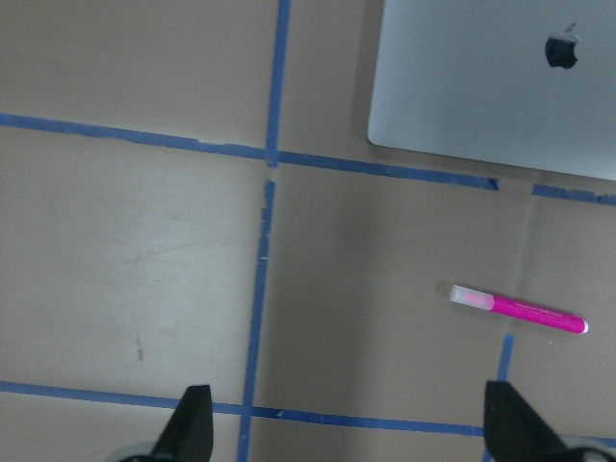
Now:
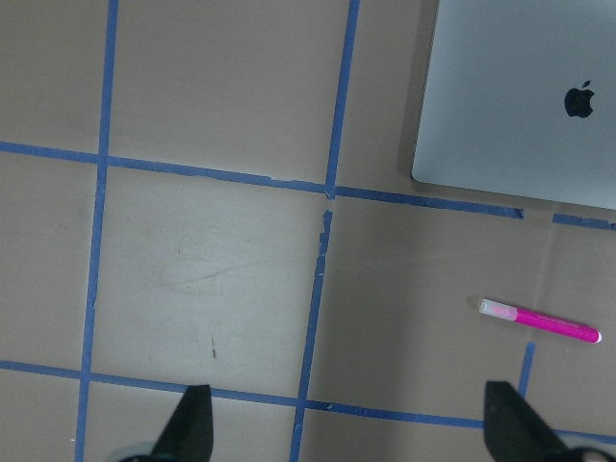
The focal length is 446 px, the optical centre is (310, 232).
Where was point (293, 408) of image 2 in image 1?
[237, 416]
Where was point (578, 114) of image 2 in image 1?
[561, 64]
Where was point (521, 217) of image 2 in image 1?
[496, 188]
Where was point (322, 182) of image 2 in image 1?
[262, 146]
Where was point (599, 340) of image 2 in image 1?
[585, 330]
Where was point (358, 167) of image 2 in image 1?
[305, 129]
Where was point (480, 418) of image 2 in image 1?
[456, 421]
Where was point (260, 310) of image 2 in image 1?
[191, 302]
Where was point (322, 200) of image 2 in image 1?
[263, 168]
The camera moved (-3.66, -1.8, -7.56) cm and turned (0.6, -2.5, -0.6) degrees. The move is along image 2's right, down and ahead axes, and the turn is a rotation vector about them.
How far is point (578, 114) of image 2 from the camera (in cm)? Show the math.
In image 1: (561, 64)
Lens distortion: small
With the camera's turn undone = (561, 64) rotated by (-0.6, 2.5, 0.6) degrees = (588, 68)
Disparity in y = 68 − 114 = -46 px
Pixels from centre = 68 − 232 = -164 px
Depth = (focal length × move down − pixels from centre × move ahead) / disparity = (446 × (-1.8) − (-164) × (-7.56)) / (-46) = (-802.8 − 1239.84) / (-46) = -2042.64 / (-46) = 44.4 cm
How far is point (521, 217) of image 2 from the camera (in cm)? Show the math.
In image 1: (496, 188)
Lens distortion: small
With the camera's turn undone = (496, 188) rotated by (-0.6, 2.5, 0.6) degrees = (520, 194)
Disparity in y = 194 − 217 = -23 px
Pixels from centre = 194 − 232 = -38 px
Depth = (focal length × move down − pixels from centre × move ahead) / disparity = (446 × (-1.8) − (-38) × (-7.56)) / (-23) = (-802.8 − 287.28) / (-23) = -1090.08 / (-23) = 47.4 cm
